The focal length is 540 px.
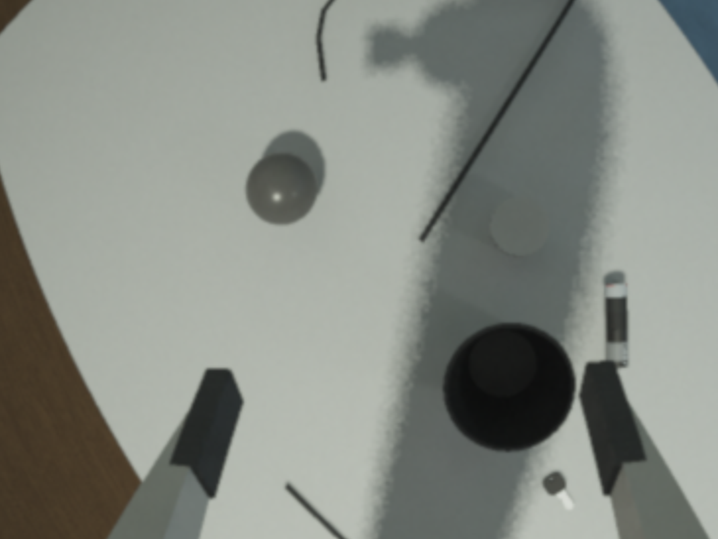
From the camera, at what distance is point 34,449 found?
1.659m

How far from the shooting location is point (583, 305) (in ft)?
1.273

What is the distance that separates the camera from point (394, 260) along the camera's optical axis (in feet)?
1.374

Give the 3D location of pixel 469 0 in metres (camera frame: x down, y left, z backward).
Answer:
(-0.226, -0.087, -0.404)

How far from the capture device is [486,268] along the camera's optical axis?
0.404 m

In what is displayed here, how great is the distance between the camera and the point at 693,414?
0.367 m

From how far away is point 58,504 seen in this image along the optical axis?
164.4 cm

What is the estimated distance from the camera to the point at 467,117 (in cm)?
40.6

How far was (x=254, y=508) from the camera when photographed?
0.449m
